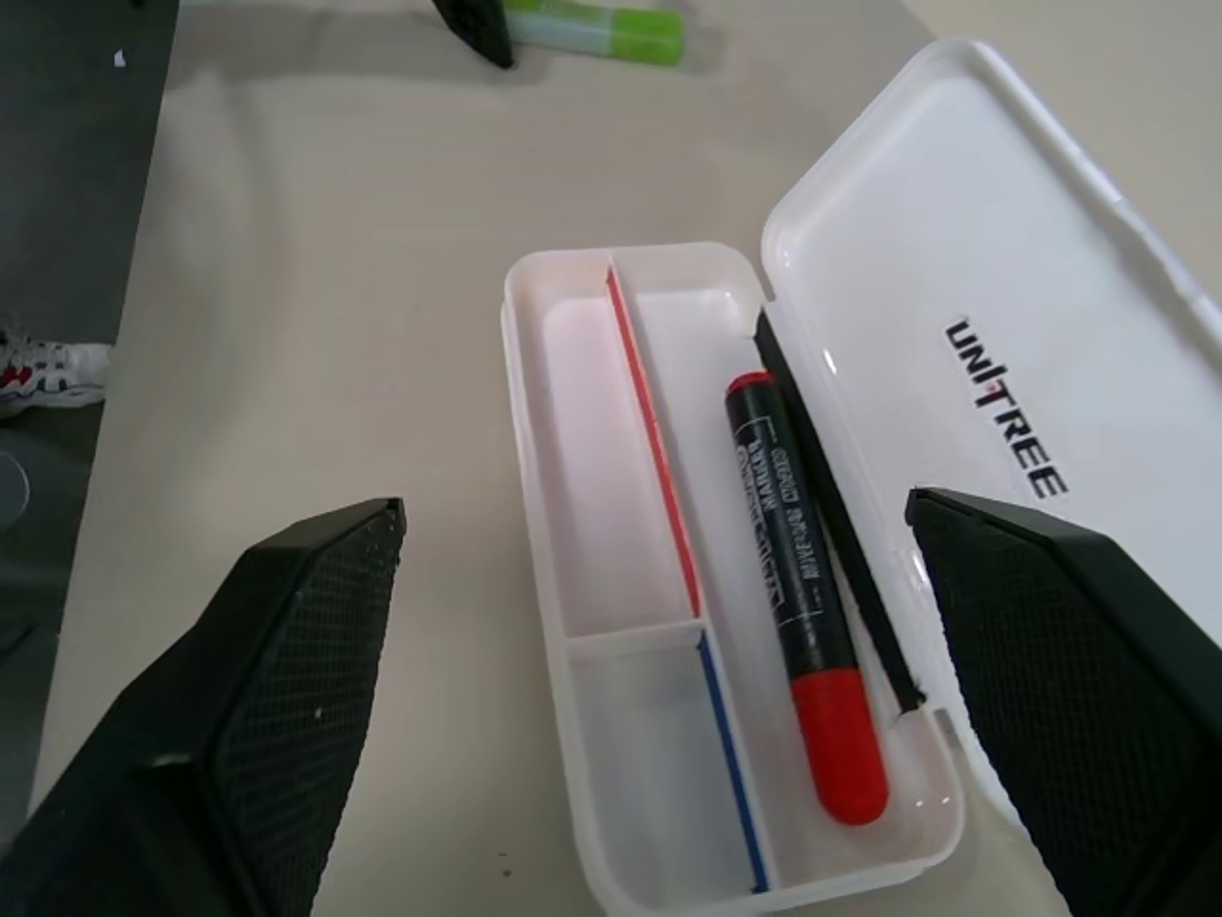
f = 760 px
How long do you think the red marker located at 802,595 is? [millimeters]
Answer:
123 mm.
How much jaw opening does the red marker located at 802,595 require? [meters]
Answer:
0.017 m.
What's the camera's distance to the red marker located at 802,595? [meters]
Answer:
0.193 m.
